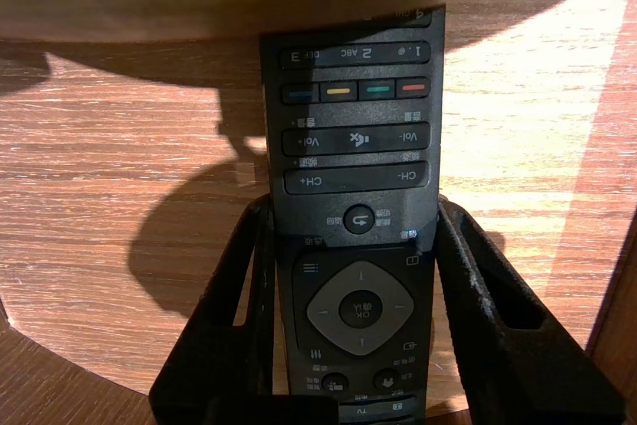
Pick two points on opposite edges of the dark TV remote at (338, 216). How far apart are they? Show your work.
Actual size ≈ 3.5 cm
Edges: (275, 216), (436, 216)
Apparent size = 436 − 275 = 161 px
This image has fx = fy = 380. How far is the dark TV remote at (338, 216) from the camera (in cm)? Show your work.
Depth = focal length × actual size / apparent size = 380 × 3.5 / 161 = 8.3 cm
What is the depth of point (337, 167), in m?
0.079
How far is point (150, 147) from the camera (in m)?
0.132
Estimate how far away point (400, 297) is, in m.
0.085
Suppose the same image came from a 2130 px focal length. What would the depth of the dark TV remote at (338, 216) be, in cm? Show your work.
Depth = focal length × actual size / apparent size = 2130 × 3.5 / 161 = 46.3 cm
